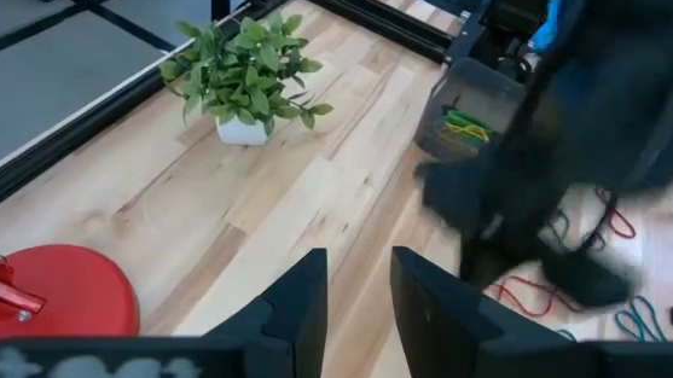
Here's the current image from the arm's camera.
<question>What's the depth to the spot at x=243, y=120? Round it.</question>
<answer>About 40 centimetres.</answer>
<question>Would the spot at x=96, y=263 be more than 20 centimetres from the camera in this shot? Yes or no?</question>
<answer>Yes.</answer>
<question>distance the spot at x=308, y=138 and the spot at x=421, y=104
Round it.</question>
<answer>About 21 centimetres.</answer>
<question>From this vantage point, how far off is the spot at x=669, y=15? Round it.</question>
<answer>About 17 centimetres.</answer>
